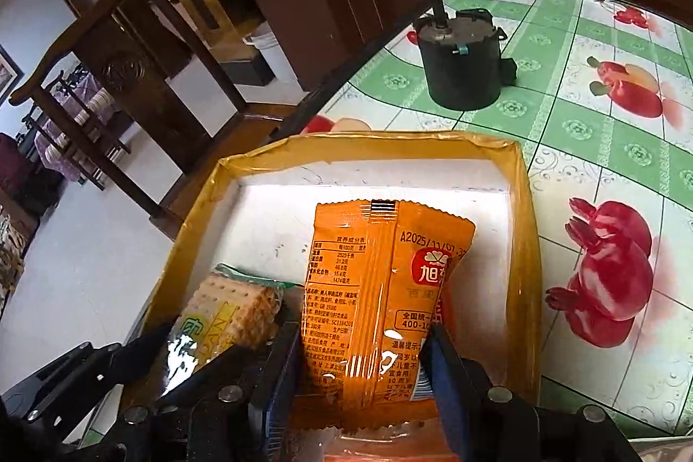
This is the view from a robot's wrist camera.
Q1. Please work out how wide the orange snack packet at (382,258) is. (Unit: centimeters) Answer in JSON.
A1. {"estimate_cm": 4.5}

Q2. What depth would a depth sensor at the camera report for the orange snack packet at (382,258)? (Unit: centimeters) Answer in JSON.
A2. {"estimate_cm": 11.3}

